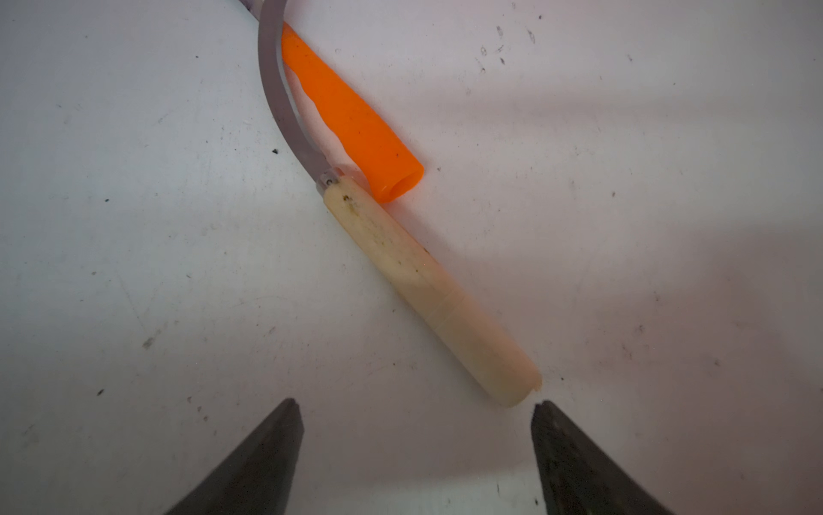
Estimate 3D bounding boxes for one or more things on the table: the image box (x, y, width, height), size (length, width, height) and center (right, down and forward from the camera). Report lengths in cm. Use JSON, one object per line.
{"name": "orange plastic handle tool", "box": [282, 24, 142, 179], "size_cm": [12.4, 2.7, 1.8], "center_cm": [-4.3, -8.0, 16.8]}

